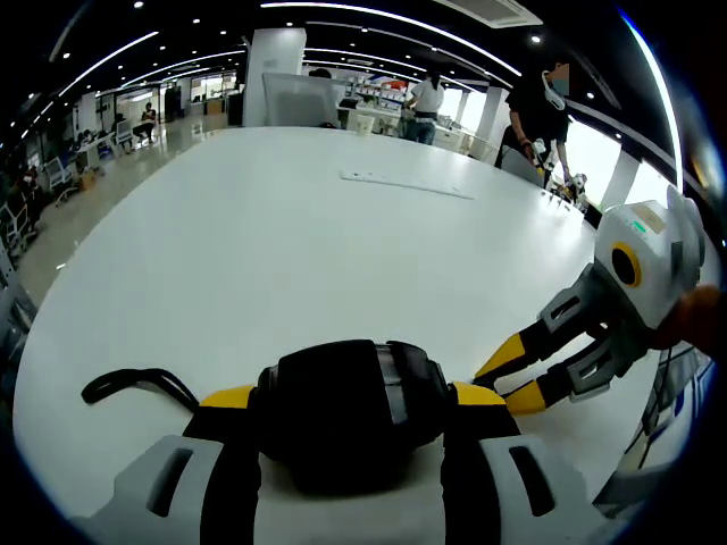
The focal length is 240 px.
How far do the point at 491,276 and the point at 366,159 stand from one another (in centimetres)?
43.6

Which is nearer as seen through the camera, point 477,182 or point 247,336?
point 247,336

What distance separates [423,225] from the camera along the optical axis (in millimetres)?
343

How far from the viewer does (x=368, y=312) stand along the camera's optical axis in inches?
8.16

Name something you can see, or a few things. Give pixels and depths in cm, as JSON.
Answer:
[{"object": "black tape measure", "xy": [341, 424], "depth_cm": 6.7}]

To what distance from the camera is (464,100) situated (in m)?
4.628

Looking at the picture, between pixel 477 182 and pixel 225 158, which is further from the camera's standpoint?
pixel 477 182

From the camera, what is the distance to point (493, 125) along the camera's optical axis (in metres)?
4.093

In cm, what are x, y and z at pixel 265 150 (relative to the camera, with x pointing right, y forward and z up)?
(-24.2, 52.9, 32.6)

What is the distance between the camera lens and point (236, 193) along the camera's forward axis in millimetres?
334

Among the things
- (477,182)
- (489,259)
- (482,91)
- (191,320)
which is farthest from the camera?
(482,91)

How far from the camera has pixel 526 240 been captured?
16.00 inches

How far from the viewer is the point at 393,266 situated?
0.850 feet

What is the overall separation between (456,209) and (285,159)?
0.380m

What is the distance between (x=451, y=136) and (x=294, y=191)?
12.773 ft

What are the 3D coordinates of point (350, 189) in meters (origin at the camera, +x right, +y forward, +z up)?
(-0.014, 0.397, 0.151)

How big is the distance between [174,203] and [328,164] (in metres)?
0.331

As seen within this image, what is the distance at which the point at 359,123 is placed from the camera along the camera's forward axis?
2.597ft
